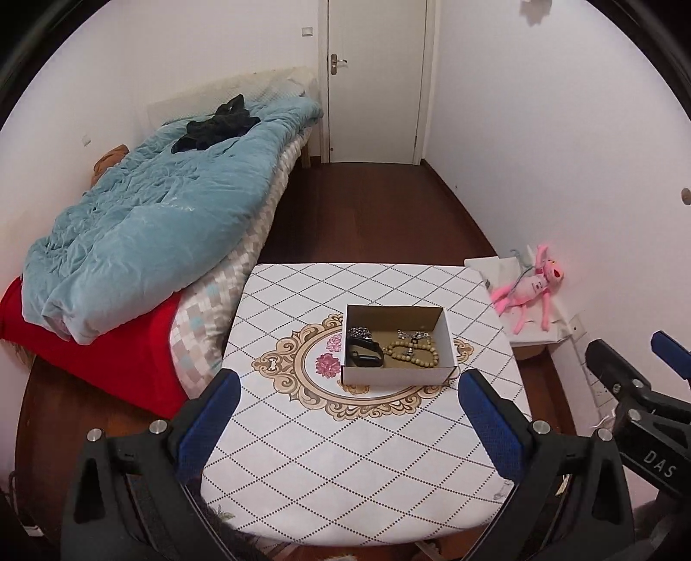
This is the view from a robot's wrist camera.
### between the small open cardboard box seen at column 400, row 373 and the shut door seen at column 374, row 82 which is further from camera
shut door

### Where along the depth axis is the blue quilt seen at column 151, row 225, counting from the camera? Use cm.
45.3

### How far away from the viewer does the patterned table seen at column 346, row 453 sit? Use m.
0.345

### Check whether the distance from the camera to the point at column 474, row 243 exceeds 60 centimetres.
Yes.

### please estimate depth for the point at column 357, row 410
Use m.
0.394

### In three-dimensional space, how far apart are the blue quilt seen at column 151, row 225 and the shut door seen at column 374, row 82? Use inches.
81.9

